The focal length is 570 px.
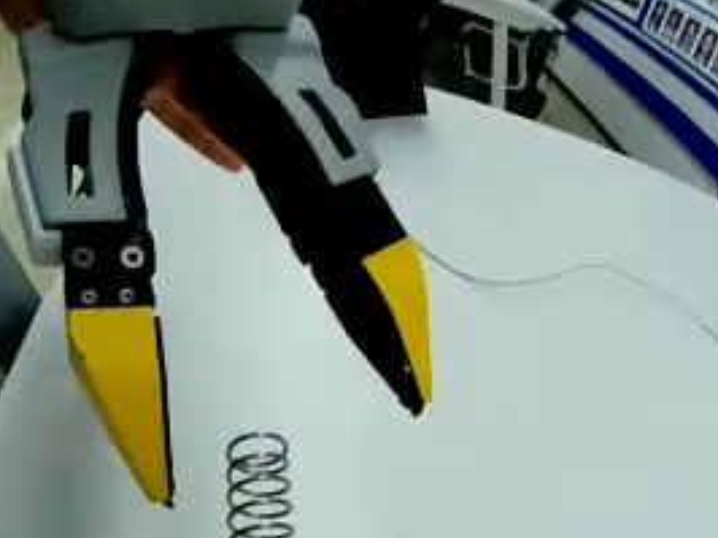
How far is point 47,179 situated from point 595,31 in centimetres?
444.9

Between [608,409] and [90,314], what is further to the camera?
[608,409]

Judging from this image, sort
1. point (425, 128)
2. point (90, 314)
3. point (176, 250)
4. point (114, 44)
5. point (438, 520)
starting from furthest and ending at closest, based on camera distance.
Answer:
point (425, 128)
point (176, 250)
point (438, 520)
point (114, 44)
point (90, 314)

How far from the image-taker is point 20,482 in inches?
8.41

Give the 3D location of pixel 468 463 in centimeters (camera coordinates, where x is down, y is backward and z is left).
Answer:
(10.8, -30.6, -6.4)

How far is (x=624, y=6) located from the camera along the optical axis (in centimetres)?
337.2

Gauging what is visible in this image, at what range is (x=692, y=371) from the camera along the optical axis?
1.485 ft

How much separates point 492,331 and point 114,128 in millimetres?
320

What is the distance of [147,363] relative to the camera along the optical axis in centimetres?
12.3

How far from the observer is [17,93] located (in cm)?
199.7

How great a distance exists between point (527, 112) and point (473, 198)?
2.344m

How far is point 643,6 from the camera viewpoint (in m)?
3.163

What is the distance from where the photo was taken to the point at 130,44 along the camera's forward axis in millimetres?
144

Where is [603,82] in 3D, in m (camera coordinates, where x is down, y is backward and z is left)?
(-1.320, -3.628, -1.756)

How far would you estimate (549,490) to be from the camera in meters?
0.307

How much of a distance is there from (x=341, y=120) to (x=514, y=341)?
27.5 centimetres

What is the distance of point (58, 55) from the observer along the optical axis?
0.134m

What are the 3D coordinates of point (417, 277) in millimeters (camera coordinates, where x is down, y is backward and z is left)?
(2, -165, -17)

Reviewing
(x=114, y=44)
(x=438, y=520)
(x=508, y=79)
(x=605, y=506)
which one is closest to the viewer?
(x=114, y=44)

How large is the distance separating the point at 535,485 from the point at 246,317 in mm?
202

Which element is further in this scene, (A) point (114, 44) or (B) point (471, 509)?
(B) point (471, 509)

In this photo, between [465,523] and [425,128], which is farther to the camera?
[425,128]

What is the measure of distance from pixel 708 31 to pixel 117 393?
3470mm
